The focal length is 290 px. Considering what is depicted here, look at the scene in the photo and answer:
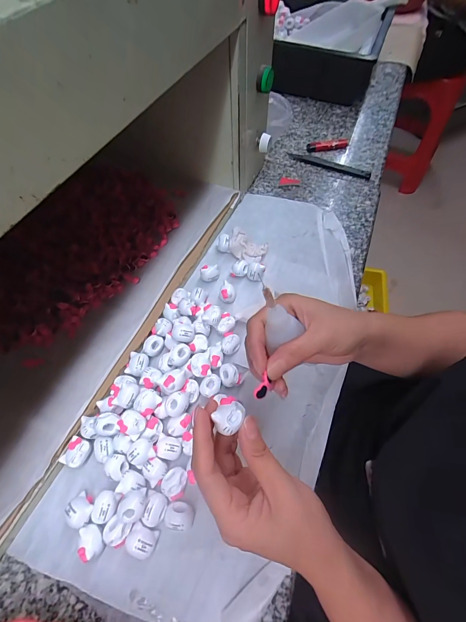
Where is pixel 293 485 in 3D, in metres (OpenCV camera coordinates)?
(0.039, 0.114, 0.189)

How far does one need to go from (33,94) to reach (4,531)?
33.5 centimetres

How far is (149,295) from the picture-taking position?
14.67 inches

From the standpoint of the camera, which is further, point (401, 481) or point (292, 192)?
point (292, 192)

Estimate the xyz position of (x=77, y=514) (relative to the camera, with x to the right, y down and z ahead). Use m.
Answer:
(-0.136, 0.177, 0.252)

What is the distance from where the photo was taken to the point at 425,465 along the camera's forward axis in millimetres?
231

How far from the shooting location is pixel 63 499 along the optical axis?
27.5 centimetres

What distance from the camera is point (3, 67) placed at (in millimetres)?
133

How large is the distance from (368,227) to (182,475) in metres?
0.436

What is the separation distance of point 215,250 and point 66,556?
36.9 cm

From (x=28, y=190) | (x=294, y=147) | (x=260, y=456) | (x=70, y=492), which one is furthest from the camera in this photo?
(x=294, y=147)

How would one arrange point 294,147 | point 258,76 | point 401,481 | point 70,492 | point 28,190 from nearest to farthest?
point 28,190 < point 401,481 < point 70,492 < point 258,76 < point 294,147

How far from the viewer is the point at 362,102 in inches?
29.61

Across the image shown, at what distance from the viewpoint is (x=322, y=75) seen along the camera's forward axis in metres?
0.671

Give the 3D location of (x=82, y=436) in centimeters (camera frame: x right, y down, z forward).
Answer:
(-14.9, 12.4, 28.7)

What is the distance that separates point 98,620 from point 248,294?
34.4 cm

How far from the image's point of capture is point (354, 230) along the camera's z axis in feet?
1.517

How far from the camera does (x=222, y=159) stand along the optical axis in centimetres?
43.0

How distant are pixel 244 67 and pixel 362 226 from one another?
0.907 feet

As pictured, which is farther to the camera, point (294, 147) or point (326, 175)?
point (294, 147)

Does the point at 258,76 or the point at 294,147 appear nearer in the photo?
the point at 258,76

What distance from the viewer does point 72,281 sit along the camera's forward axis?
370 mm

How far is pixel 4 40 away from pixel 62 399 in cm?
28.8
